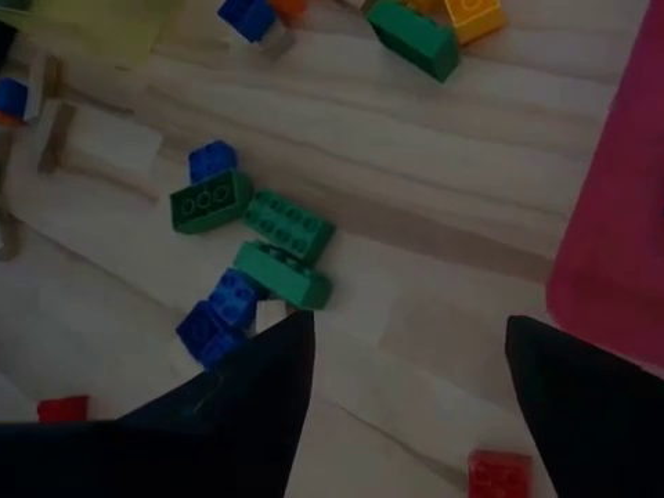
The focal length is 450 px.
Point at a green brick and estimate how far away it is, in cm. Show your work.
Position in the image: (296, 282)
Edges: (240, 249), (326, 301)
Apparent size = sqrt((326 - 240)^2 + (301 - 249)^2) = 100 px
Real size ≈ 7.1 cm
Distance = focal length * real size / apparent size = 450 * 7.1 / 100 = 31.9 cm
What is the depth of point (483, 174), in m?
0.296
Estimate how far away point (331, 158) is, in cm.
34.1
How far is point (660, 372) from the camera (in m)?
0.239
